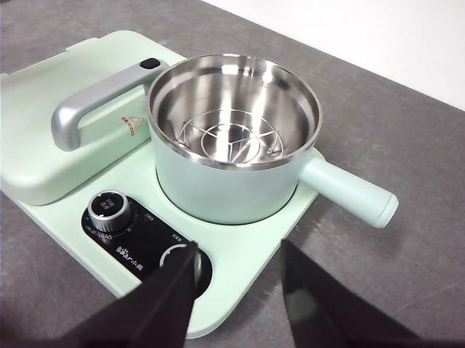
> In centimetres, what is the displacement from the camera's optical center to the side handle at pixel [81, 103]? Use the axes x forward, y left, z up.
[28.9, 13.7, 6.1]
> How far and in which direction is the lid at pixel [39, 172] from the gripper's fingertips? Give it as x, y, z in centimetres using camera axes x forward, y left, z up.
[16.3, 17.4, 3.0]
